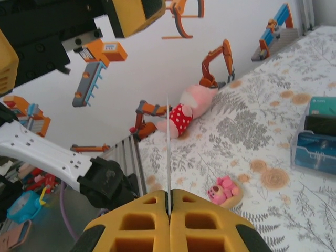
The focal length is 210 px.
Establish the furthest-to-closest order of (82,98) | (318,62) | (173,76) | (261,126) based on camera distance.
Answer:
(173,76) → (82,98) → (318,62) → (261,126)

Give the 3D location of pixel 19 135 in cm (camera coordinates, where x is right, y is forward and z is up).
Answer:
(-29.6, 40.6, -2.0)

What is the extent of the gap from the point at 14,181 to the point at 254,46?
1241mm

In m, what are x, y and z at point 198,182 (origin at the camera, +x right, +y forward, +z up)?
(0.068, 0.457, -0.124)

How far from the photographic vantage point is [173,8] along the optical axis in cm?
61.2

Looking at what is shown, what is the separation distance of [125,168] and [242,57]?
1.822 feet

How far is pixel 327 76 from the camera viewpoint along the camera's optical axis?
1.603 ft

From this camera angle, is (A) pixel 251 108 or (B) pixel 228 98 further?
(B) pixel 228 98

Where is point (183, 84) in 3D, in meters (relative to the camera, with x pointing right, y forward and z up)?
(0.051, 0.733, 0.144)

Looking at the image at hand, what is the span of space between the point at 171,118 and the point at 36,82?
41.7cm

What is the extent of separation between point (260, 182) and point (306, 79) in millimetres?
311

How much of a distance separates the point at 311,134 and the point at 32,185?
37.97 inches

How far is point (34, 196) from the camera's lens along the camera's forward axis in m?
0.737

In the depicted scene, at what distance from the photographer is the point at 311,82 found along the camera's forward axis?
0.500 meters

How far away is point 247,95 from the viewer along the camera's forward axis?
59.0 centimetres

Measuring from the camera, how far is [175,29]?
641mm

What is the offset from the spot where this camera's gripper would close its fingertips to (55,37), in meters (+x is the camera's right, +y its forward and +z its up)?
(-0.091, 0.070, 0.105)

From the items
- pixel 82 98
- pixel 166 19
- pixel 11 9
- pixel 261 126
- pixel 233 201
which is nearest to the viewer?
pixel 11 9

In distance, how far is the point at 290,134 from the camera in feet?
1.388

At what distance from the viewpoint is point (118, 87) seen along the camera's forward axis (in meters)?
0.681

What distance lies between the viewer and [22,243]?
618 mm

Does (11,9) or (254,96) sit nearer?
(11,9)

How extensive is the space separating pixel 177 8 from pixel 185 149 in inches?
16.47

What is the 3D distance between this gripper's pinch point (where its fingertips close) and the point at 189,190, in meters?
0.377

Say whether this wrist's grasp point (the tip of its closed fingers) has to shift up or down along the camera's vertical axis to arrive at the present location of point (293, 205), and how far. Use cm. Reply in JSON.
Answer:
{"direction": "down", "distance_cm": 9.3}

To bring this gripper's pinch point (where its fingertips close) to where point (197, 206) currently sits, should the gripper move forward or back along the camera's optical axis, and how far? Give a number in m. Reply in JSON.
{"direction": "back", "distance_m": 0.019}

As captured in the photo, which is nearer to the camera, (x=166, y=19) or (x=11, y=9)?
(x=11, y=9)
